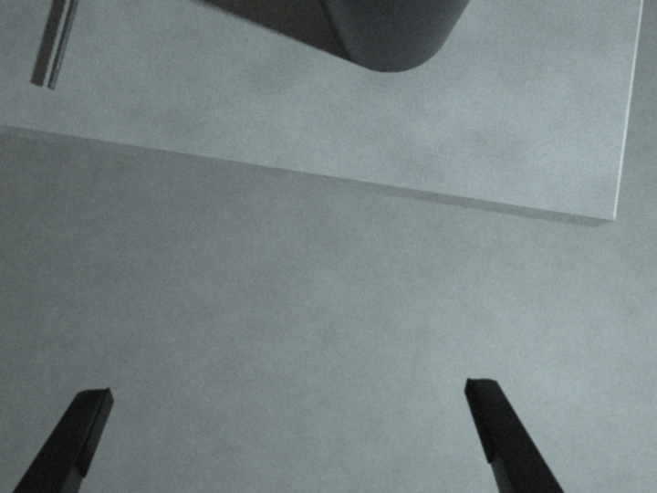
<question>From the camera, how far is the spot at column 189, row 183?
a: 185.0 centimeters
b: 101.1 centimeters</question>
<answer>b</answer>
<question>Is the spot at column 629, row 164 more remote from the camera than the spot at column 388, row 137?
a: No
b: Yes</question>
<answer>b</answer>
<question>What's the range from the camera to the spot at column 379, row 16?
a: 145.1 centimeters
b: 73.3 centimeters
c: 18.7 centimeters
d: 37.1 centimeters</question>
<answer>c</answer>
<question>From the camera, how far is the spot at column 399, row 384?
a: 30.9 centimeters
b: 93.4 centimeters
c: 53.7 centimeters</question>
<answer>b</answer>
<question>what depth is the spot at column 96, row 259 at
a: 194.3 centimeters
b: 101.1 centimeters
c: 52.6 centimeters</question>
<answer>b</answer>
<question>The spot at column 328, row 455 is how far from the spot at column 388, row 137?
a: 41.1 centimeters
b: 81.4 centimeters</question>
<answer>b</answer>
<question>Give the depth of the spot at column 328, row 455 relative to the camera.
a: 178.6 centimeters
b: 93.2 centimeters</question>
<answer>b</answer>
